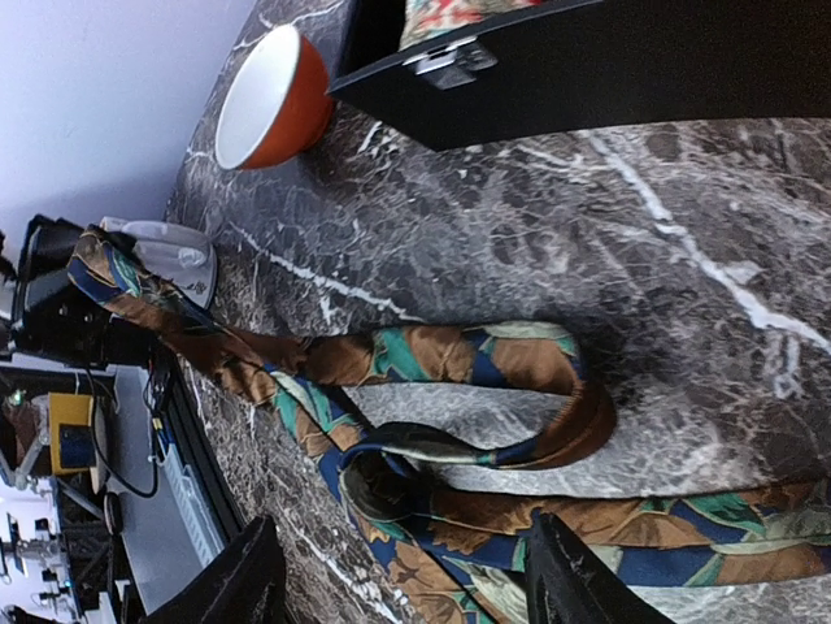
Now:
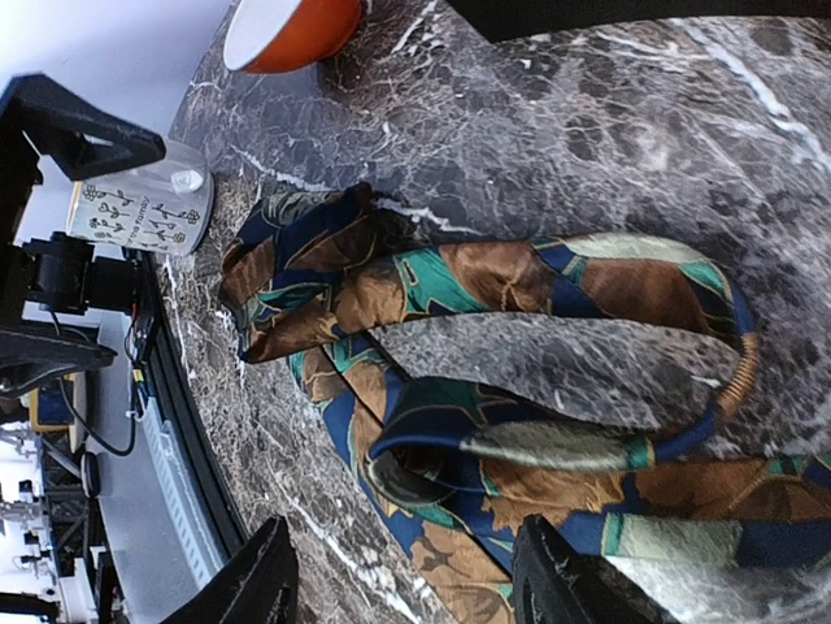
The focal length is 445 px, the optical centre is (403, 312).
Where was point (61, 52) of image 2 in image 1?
[65, 124]
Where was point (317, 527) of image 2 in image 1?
[319, 552]
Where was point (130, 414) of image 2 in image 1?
[152, 458]
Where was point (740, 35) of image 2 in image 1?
[637, 144]
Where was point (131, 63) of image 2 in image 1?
[131, 132]
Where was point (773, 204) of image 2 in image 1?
[650, 300]
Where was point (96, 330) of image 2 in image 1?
[112, 379]
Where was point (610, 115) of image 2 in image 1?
[526, 224]
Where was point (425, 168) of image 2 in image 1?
[386, 264]
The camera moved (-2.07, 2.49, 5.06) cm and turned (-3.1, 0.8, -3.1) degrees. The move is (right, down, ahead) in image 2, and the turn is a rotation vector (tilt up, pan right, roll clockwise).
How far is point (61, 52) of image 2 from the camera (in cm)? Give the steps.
Same point in image 1: (65, 124)
Lens distortion: too large to triangulate
Estimated depth ~ 39.8 cm
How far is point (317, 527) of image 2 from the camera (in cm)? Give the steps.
Same point in image 1: (319, 552)
Lens distortion: too large to triangulate
Estimated depth ~ 21.7 cm
